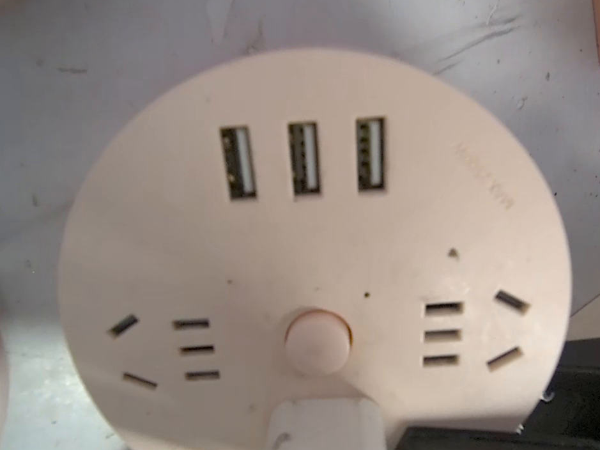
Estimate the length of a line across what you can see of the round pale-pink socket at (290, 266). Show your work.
Actual span ~ 10.1 cm
Edge pixels: (61, 326), (554, 198)
Span in the image = sqrt((554 - 61)**2 + (326 - 198)**2) = 509 px
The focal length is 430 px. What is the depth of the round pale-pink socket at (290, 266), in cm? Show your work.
Depth = focal length * actual span / span in the image = 430 * 10.1 / 509 = 8.5 cm
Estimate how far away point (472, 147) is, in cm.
7.9
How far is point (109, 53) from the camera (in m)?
0.098
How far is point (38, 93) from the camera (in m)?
0.094
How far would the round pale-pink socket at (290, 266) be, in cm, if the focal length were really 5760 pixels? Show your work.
Depth = focal length * actual span / span in the image = 5760 * 10.1 / 509 = 114.3 cm
